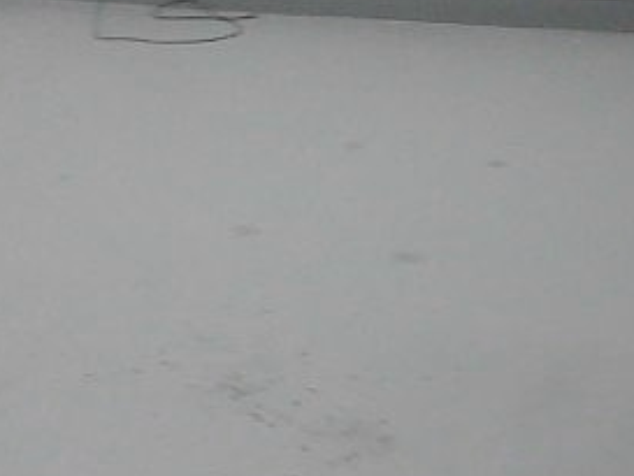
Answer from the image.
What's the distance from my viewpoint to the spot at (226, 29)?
3564mm from the camera.
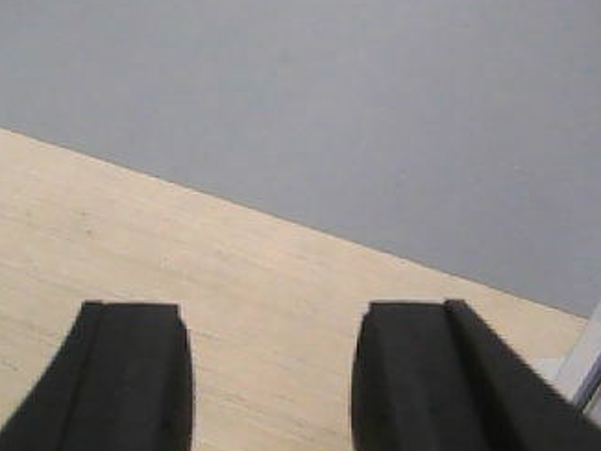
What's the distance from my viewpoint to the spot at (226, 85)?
1638mm from the camera.
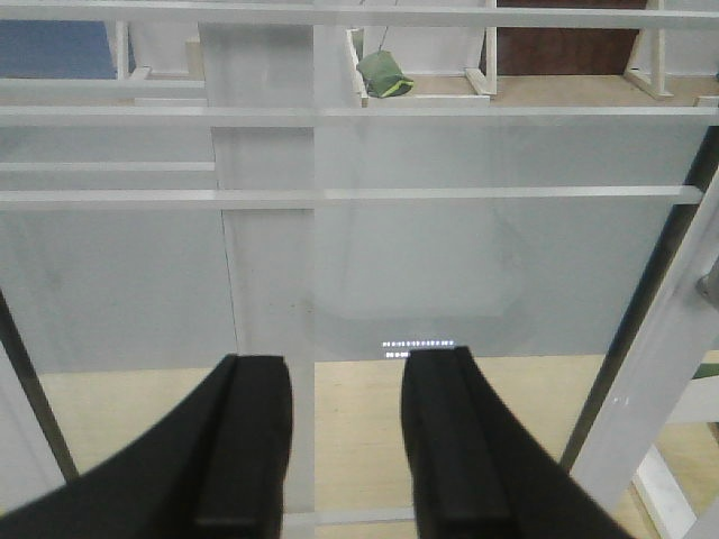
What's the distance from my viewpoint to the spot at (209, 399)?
96mm from the camera.
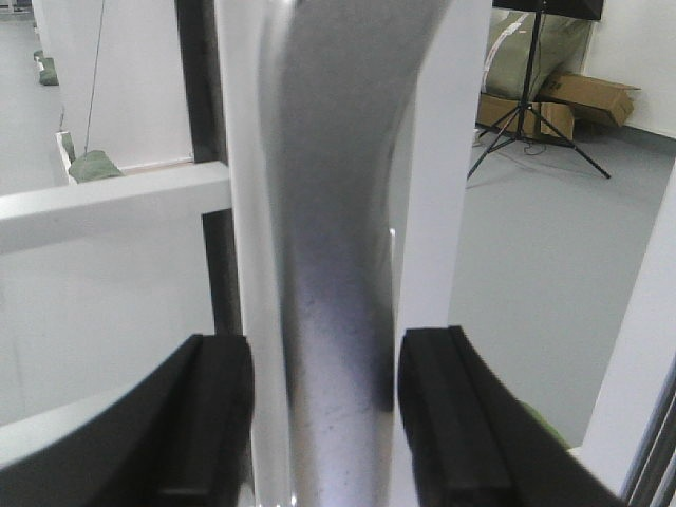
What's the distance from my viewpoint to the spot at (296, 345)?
110mm from the camera.
